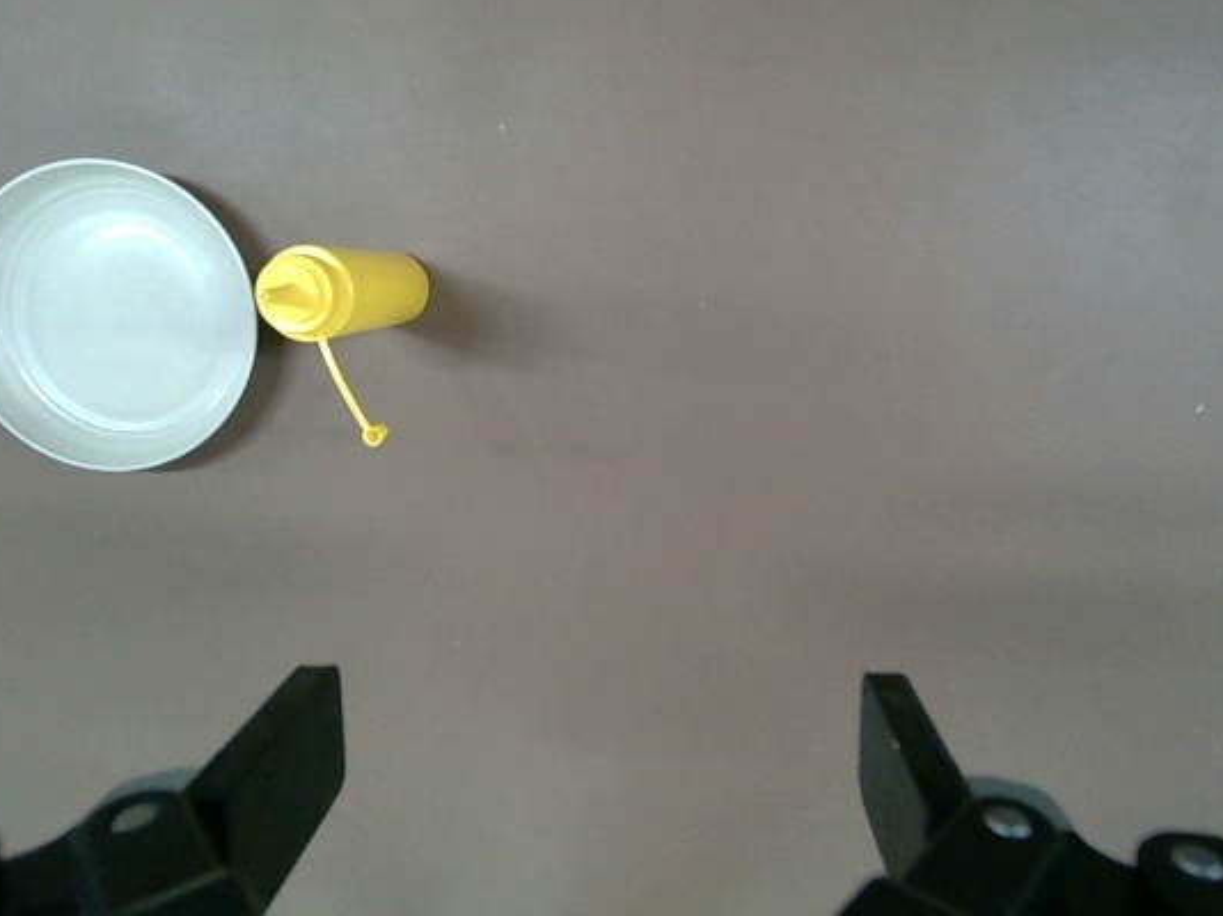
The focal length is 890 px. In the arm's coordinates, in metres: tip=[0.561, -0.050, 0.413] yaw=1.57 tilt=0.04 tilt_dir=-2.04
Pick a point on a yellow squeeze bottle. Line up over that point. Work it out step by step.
Yellow squeeze bottle: pixel (319, 296)
Going straight down, the gripper lands at: (670, 399)
Gap right in the picture: about -0.174 m
Gap up in the picture: about 0.072 m
Picture right, in the arm's axes = (cos(yaw), sin(yaw)) = (cos(1.57), sin(1.57)) = (0.001, 1.000)
Picture up, in the arm's axes = (-sin(yaw), cos(yaw)) = (-1.000, 0.001)
Move = gap right * picture right + gap up * picture up = -0.174 * (0.001, 1.000) + 0.072 * (-1.000, 0.001) = (-0.072, -0.174) m
New position = tip + move = (0.561, -0.050) + (-0.072, -0.174) = (0.489, -0.224) m
Length of the move = sqrt((-0.072)^2 + (-0.174)^2) = 0.188 m
Lined up to begin with (within 0.02 m)? 0.188 >= 0.02, so no
